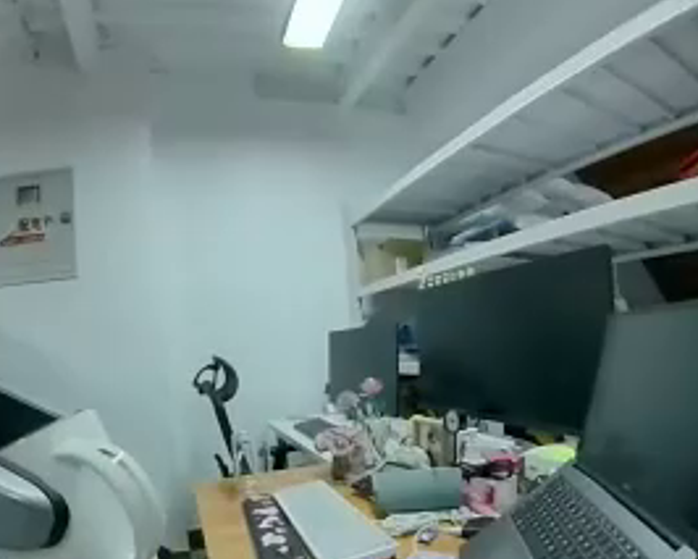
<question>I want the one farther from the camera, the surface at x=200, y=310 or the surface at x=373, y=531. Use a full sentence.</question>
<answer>Out of the surface at x=200, y=310 and the surface at x=373, y=531, the one further from the camera is the surface at x=200, y=310.</answer>
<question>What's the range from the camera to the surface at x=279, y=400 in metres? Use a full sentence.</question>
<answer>The z-distance from the camera to the surface at x=279, y=400 is 2.07 m.</answer>
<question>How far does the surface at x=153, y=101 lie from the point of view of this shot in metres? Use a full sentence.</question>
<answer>In camera coordinates, the surface at x=153, y=101 has a depth of 2.05 m.</answer>
